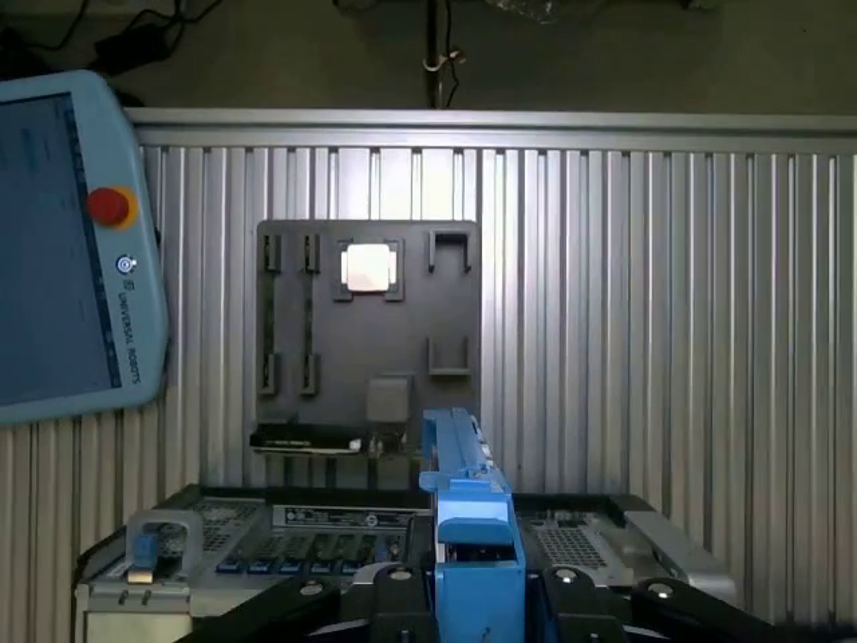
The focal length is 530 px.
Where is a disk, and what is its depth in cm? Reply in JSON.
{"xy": [469, 529], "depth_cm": 10.7}
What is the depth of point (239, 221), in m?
0.492
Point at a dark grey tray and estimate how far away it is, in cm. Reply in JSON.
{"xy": [308, 336], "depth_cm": 48.3}
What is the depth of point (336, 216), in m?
0.493
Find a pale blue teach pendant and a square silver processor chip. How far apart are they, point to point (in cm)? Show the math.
Pale blue teach pendant: at (66, 241), depth ≈ 45.7 cm
Square silver processor chip: at (368, 268), depth ≈ 47.5 cm
Gap in the image plane ≈ 26.5 cm
Depth gap = 47.5 − 45.7 = 1.8 cm
Total distance = √(gap in the image plane² + depth gap²) = √(26.5² + 1.8²) = 26.6 cm
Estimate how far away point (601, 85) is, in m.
1.315
